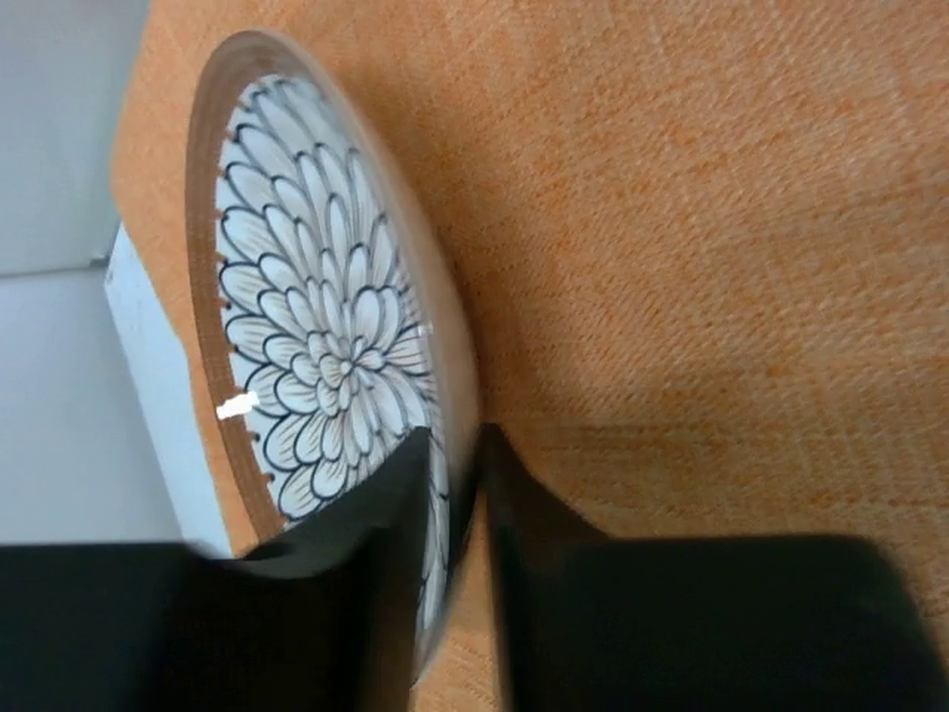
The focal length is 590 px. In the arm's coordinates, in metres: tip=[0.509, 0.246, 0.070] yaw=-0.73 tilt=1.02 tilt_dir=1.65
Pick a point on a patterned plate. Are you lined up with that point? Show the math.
Patterned plate: pixel (312, 245)
Spot straight below the gripper: (509, 419)
Offset right in the image ≈ -0.091 m
Offset up in the image ≈ 0.045 m
Image right, in the arm's axes = (cos(yaw), sin(yaw)) = (cos(-0.73), sin(-0.73)) = (0.745, -0.667)
Image up, in the arm's axes = (-sin(yaw), cos(yaw)) = (0.667, 0.745)
Move = offset right * image right + offset up * image up = -0.091 * (0.745, -0.667) + 0.045 * (0.667, 0.745) = (-0.038, 0.094) m
New position = tip + move = (0.509, 0.246) + (-0.038, 0.094) = (0.471, 0.340) m
Length of the move = sqrt((-0.038)^2 + 0.094^2) = 0.101 m
Lined up (within 0.02 m)? 0.101 >= 0.02, so no
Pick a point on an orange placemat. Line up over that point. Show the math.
Orange placemat: pixel (687, 199)
Spot straight below the gripper: (509, 419)
Offset right in the image ≈ 0.050 m
Offset up in the image ≈ 0.057 m
Image right, in the arm's axes = (cos(yaw), sin(yaw)) = (cos(-0.73), sin(-0.73)) = (0.745, -0.667)
Image up, in the arm's axes = (-sin(yaw), cos(yaw)) = (0.667, 0.745)
Move = offset right * image right + offset up * image up = 0.050 * (0.745, -0.667) + 0.057 * (0.667, 0.745) = (0.075, 0.009) m
New position = tip + move = (0.509, 0.246) + (0.075, 0.009) = (0.584, 0.255) m
Length of the move = sqrt(0.075^2 + 0.009^2) = 0.076 m
Lined up to begin with (within 0.02 m)? 0.076 >= 0.02, so no
